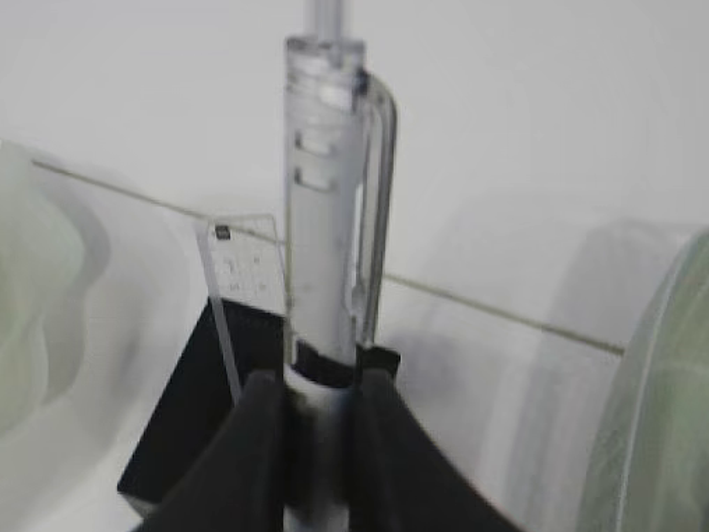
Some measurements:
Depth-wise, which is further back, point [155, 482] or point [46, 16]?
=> Point [46, 16].
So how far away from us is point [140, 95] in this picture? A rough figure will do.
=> 0.44 m.
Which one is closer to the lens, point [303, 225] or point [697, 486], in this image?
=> Point [303, 225].
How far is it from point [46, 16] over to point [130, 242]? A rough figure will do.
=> 0.21 m.
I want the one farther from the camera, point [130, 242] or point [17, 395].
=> Point [130, 242].
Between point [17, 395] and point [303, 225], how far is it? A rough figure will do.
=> 0.28 m.
